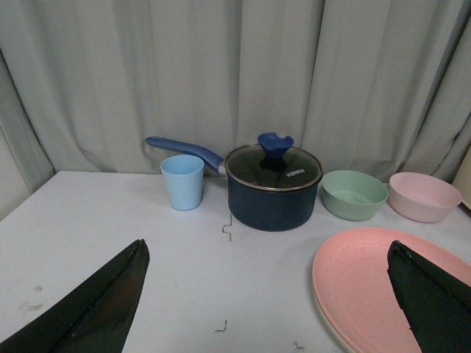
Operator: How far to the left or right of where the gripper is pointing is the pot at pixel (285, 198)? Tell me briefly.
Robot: Maybe 6.9 cm to the right.
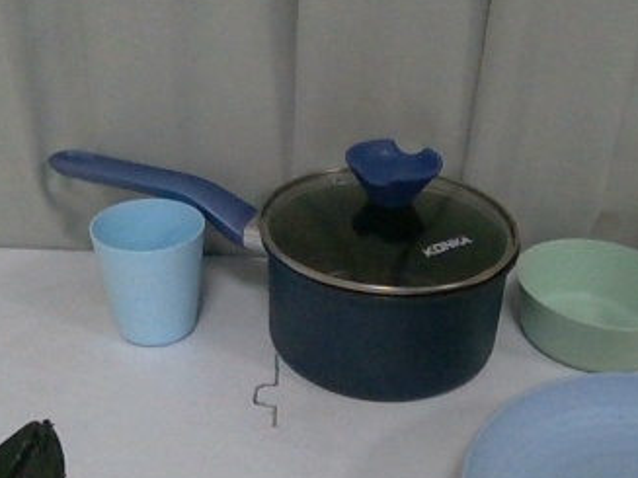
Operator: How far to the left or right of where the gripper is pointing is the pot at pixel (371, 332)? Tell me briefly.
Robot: Maybe 4.0 cm to the right.
